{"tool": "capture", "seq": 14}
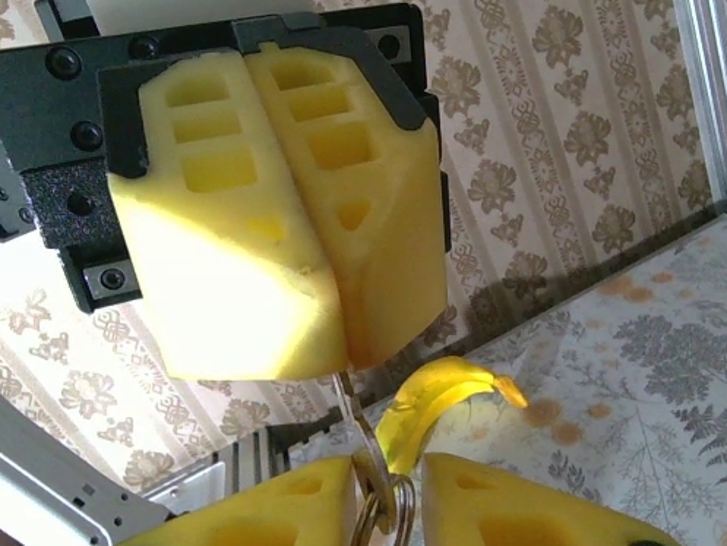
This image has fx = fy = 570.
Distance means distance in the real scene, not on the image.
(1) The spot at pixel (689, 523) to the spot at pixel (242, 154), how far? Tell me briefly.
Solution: They're about 46.2 centimeters apart.
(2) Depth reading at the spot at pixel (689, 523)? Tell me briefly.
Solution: The spot at pixel (689, 523) sits about 41.2 centimeters away.
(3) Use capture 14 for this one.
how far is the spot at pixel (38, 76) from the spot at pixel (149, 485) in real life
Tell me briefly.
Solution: It comes to 74.9 centimeters.
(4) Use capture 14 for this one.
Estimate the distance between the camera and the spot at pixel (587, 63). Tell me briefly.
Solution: Depth: 69.9 centimeters.
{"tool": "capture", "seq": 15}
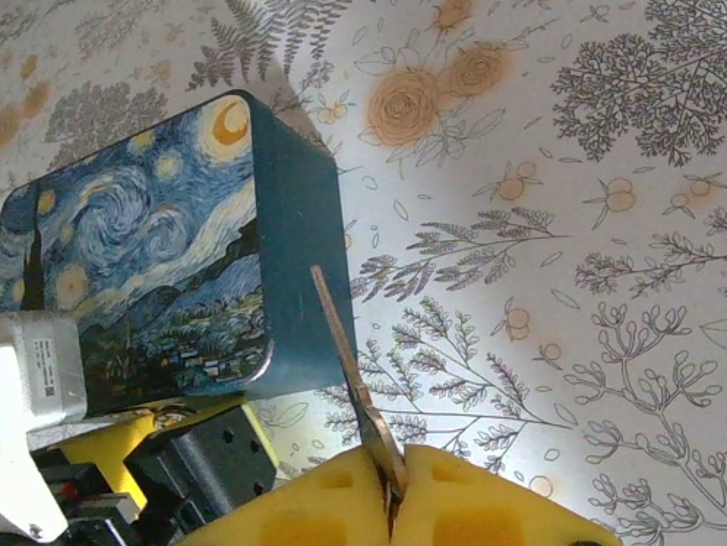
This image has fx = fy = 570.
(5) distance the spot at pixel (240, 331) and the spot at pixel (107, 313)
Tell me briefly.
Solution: 7.7 centimeters
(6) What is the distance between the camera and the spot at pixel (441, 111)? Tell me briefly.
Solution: Close to 28.8 centimeters.
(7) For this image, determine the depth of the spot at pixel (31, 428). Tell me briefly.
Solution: Maybe 19.6 centimeters.
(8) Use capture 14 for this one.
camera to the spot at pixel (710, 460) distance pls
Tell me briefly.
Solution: 44.7 centimeters or so.
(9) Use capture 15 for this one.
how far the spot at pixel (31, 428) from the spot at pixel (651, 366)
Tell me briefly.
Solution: Around 22.7 centimeters, point to point.
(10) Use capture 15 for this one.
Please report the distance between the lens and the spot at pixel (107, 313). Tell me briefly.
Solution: Roughly 25.7 centimeters from the viewpoint.
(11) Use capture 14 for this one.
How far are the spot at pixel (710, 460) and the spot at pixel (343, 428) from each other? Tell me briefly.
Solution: About 39.3 centimeters apart.
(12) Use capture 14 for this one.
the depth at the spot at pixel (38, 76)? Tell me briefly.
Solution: About 11.7 centimeters.
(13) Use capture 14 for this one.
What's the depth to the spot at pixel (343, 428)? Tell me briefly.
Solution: Estimated at 69.5 centimeters.
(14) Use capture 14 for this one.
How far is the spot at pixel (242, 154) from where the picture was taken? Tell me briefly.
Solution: The camera is 8.7 centimeters from the spot at pixel (242, 154).
